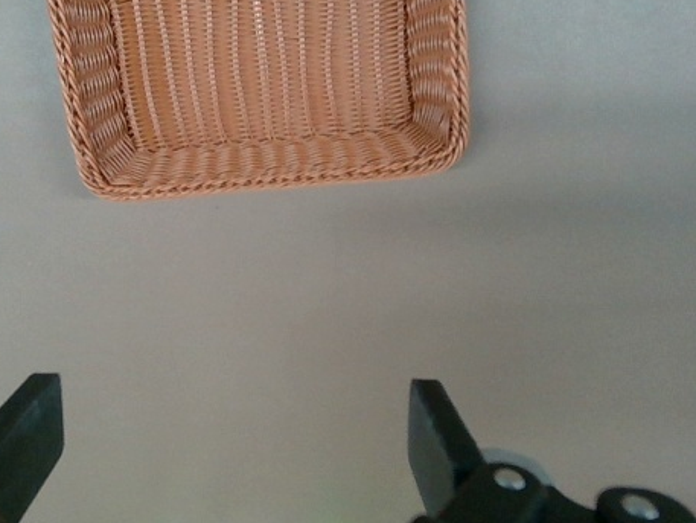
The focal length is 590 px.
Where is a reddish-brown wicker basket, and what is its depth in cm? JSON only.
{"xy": [267, 37], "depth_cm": 55.0}
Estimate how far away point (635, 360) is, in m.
0.618
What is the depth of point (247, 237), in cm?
59.8
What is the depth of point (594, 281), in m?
0.601
